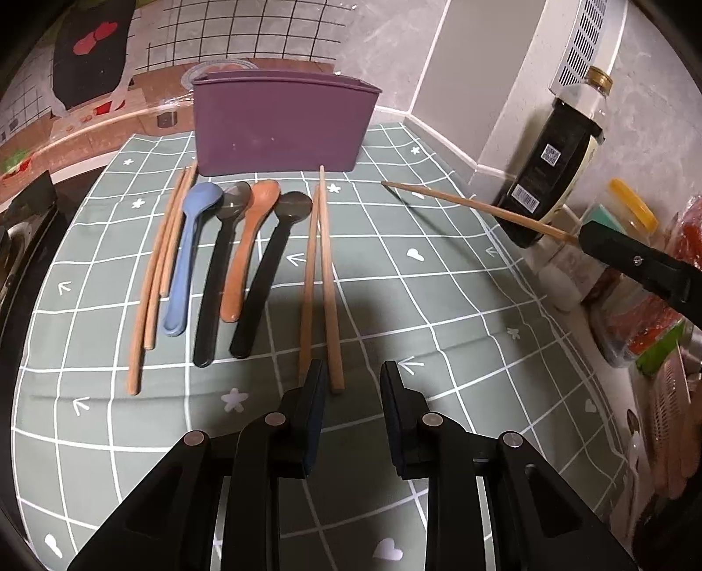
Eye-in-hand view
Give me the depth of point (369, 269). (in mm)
198 millimetres or so.
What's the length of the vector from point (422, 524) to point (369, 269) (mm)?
Best guess: 170 millimetres.
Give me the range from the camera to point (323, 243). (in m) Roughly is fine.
It's 0.20 metres away.
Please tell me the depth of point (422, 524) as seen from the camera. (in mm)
Estimated at 96 millimetres.
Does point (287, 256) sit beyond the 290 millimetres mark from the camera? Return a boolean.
false
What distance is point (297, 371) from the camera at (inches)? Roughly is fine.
Looks like 5 inches.
